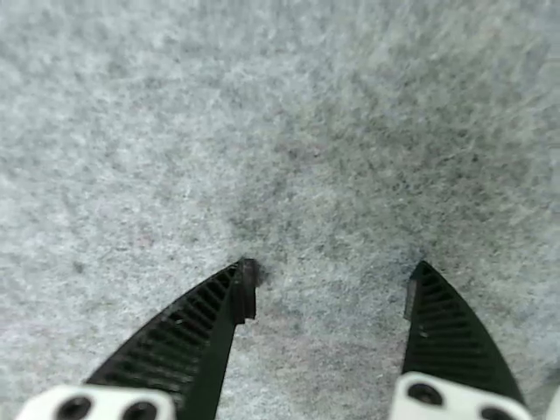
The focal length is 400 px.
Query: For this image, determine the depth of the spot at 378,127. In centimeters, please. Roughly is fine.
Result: 10 cm
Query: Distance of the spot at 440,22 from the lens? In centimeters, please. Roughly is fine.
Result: 9 cm
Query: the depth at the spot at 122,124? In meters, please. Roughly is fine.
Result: 0.10 m
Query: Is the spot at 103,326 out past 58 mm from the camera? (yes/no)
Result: yes
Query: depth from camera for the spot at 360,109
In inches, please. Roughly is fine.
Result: 4 in
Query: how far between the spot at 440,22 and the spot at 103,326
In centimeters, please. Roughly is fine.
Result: 13 cm
